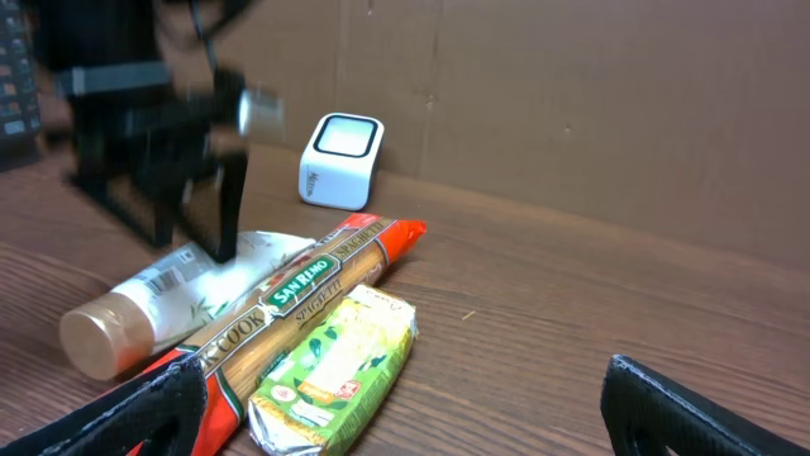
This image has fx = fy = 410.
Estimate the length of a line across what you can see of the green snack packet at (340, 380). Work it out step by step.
True span ≈ 6.7 cm
Edge pixels: (296, 348), (377, 406)
Apparent span = √((377 − 296)² + (406 − 348)²) = 100 px
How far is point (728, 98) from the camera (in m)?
0.48
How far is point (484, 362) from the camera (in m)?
0.33
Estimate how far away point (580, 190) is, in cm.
57.1
